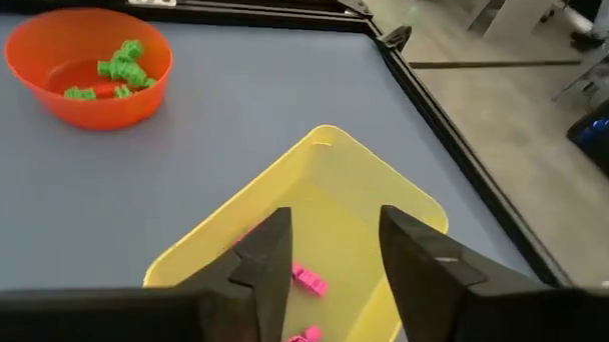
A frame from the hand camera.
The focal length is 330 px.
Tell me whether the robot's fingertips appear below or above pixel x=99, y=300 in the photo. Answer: above
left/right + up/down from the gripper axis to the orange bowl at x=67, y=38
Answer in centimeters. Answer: 22.9cm to the left, then 6.7cm up
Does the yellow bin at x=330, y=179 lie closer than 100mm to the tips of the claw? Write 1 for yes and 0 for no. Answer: 0
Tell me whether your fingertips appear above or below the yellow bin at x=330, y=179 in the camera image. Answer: below
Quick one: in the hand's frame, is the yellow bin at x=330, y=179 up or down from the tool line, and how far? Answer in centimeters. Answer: 5.3cm down
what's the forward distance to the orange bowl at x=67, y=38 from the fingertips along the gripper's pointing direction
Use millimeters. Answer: about 227mm
